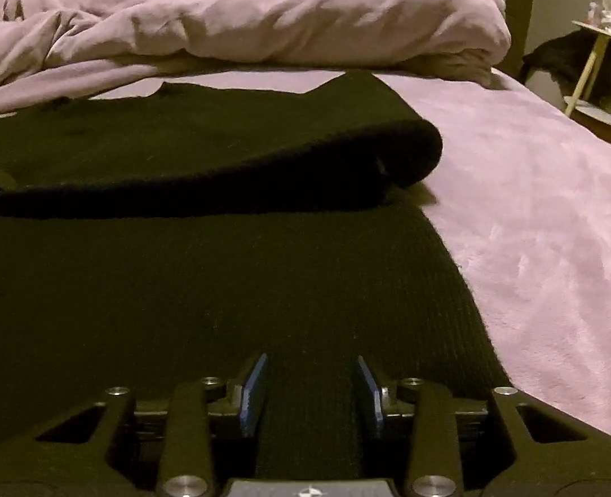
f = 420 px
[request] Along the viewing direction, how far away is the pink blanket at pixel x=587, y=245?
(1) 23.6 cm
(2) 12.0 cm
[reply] 1
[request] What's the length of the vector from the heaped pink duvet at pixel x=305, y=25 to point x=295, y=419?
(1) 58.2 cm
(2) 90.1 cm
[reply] 1
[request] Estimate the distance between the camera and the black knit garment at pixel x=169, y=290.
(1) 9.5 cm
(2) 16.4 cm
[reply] 2
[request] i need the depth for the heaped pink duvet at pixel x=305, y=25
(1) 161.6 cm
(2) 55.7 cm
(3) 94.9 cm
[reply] 2
